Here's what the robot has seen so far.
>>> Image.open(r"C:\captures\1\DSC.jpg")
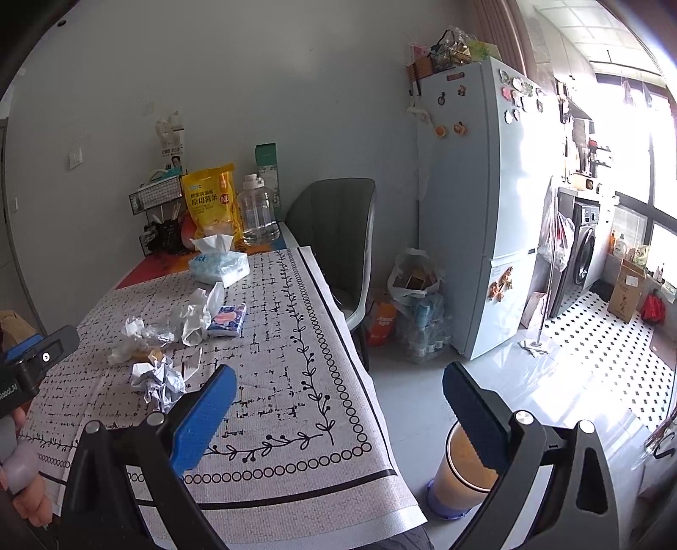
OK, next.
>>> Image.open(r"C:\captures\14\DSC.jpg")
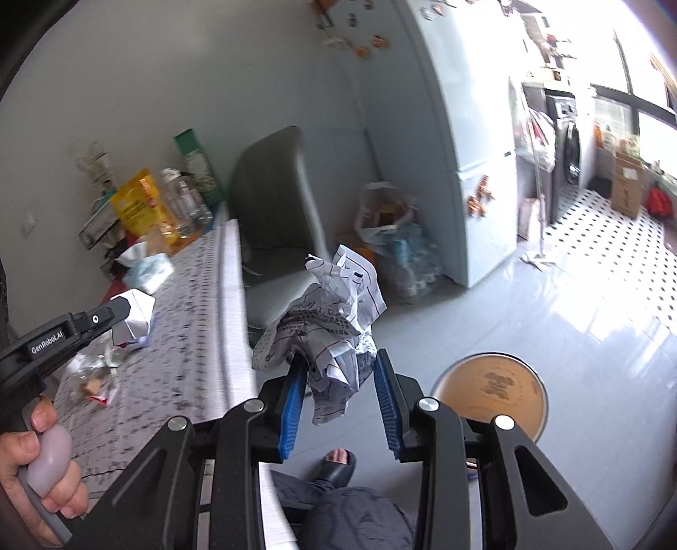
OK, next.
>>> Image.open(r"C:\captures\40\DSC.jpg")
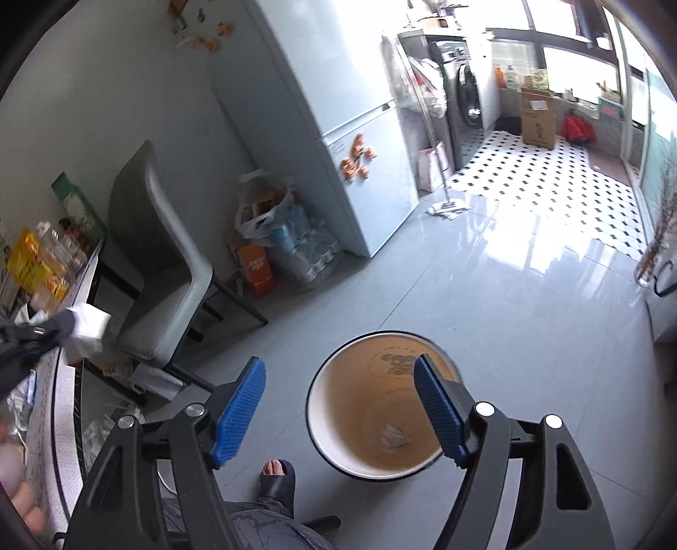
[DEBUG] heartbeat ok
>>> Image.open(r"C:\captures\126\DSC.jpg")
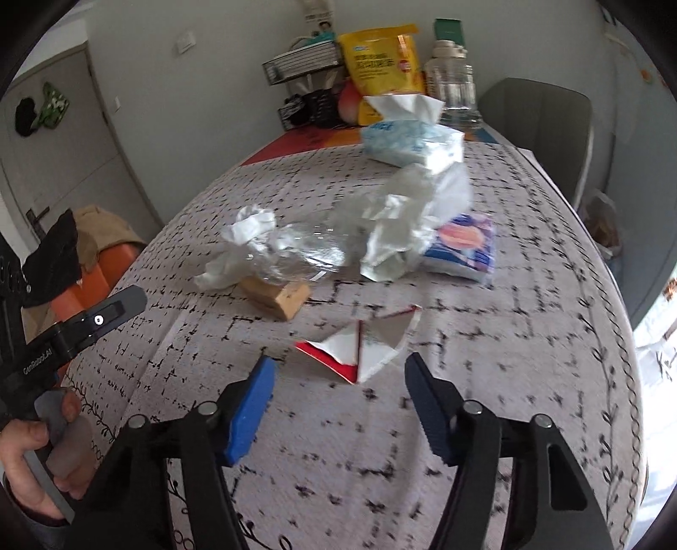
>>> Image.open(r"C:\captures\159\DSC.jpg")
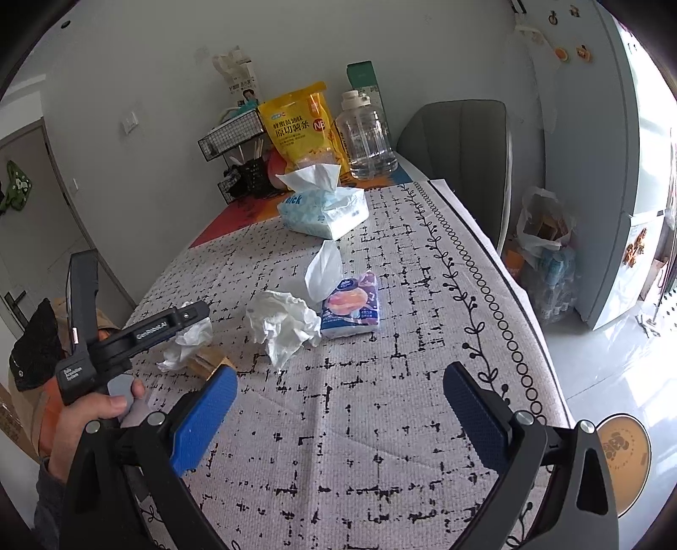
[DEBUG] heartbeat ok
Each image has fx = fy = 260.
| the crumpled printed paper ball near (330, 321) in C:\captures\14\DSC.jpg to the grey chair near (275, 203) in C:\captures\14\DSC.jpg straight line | 95.5 cm |
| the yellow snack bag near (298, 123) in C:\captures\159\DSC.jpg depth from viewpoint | 59.9 cm |
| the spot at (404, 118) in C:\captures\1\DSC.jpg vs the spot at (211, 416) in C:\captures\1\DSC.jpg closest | The spot at (211, 416) in C:\captures\1\DSC.jpg |
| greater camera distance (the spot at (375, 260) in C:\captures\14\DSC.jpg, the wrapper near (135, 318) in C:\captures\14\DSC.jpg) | The spot at (375, 260) in C:\captures\14\DSC.jpg |
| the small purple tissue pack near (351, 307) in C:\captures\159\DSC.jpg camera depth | 23.9 cm |
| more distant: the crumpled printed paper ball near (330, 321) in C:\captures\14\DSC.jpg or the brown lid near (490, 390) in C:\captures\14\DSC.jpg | The brown lid |
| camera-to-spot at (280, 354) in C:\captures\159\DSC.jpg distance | 23.4 cm |
